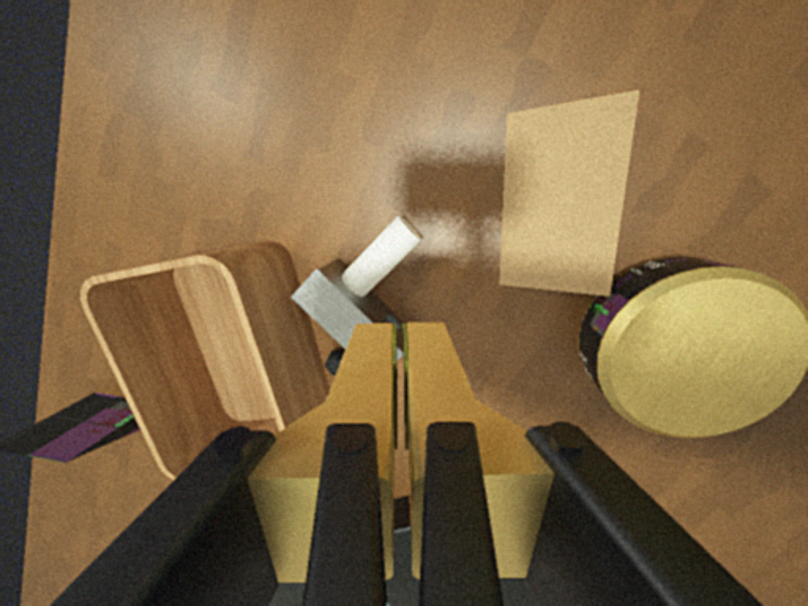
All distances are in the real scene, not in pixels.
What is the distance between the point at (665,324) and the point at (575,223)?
approximately 2.3 inches

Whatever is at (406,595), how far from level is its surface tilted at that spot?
approximately 0 deg

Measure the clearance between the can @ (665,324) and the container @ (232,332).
approximately 6.1 inches

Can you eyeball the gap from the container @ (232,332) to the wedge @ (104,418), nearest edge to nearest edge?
approximately 2.2 inches

